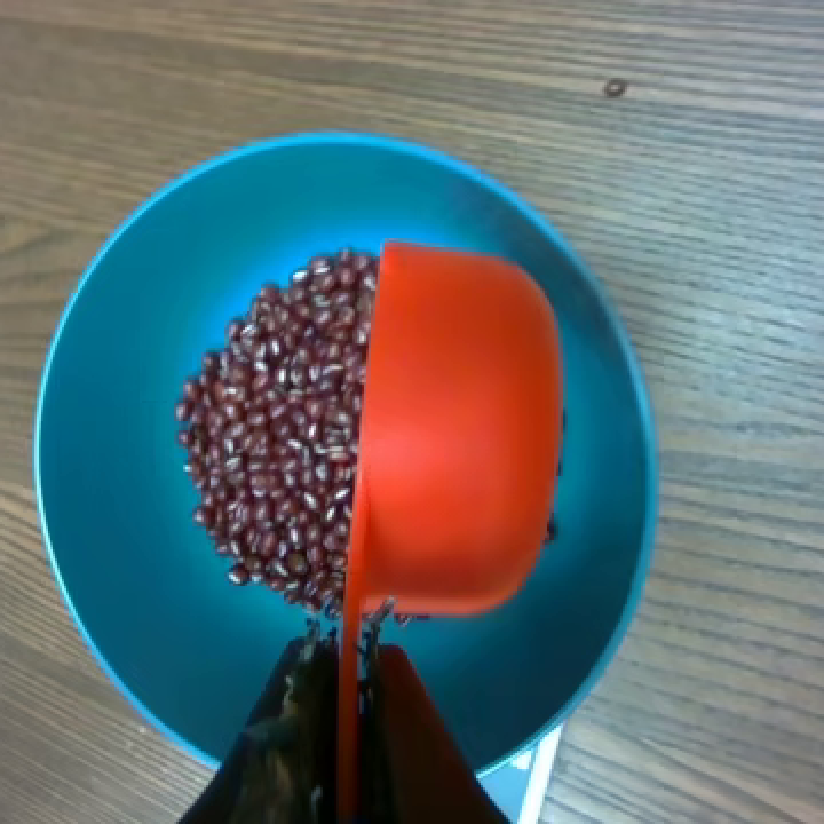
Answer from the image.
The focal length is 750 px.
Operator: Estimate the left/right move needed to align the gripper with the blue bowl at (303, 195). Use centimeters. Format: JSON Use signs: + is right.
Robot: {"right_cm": -1.8}
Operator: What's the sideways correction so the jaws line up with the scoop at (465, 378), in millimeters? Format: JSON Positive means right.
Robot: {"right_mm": 14}
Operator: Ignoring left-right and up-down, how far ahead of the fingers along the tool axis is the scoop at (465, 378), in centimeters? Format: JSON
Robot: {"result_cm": 2.3}
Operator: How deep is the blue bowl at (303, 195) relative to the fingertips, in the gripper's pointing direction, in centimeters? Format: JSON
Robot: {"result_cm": 14.2}
